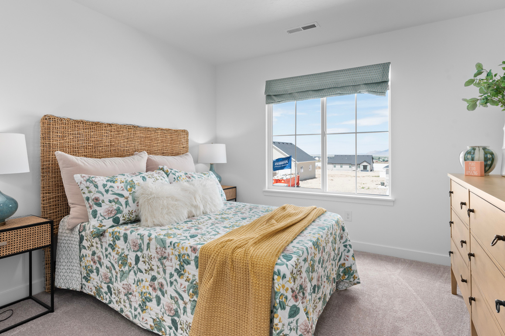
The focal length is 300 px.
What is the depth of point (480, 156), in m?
2.135
